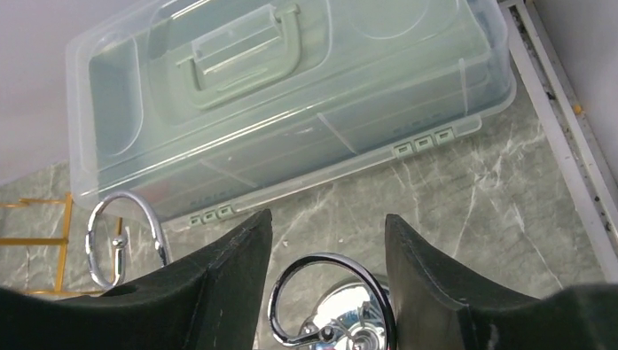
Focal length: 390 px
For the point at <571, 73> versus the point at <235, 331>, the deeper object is the point at <571, 73>.
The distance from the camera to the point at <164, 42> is 36.8 cm.
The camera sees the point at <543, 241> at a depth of 39.3 cm.
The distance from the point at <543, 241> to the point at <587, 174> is 9.2 cm.
